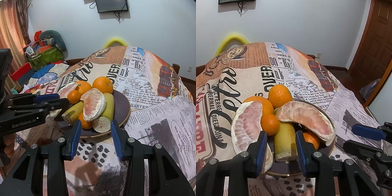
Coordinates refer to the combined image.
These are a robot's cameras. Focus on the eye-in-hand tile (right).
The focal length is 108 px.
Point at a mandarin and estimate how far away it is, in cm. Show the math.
Position in the image: (270, 124)
Endpoints: (265, 114), (275, 134)
Size in pixels = sqrt((275 - 265)^2 + (134 - 114)^2) = 22 px
Real size ≈ 3.5 cm
Depth = focal length * real size / size in pixels = 108 * 3.5 / 22 = 17.2 cm
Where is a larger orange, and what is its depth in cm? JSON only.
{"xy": [267, 105], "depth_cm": 19.9}
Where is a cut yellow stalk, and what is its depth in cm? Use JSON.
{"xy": [285, 142], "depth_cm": 14.9}
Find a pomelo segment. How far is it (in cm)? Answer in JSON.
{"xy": [247, 127], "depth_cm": 14.9}
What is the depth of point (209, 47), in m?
0.90
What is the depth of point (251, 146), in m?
0.09
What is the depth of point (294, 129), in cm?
17.8
